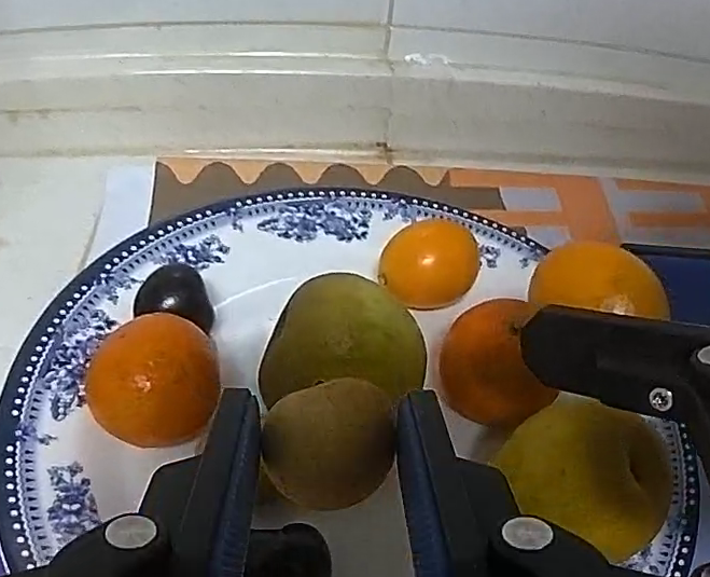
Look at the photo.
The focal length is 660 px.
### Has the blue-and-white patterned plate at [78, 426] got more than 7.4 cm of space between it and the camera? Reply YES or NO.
YES

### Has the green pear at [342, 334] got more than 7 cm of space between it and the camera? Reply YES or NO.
YES

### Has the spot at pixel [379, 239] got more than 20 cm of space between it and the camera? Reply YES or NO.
YES

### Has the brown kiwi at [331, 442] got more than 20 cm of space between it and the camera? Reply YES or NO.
NO

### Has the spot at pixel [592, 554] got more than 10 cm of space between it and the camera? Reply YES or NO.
NO

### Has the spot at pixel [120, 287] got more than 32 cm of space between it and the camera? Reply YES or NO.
NO

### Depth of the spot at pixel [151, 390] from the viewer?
17.1 cm

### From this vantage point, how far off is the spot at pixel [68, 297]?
21.4 cm

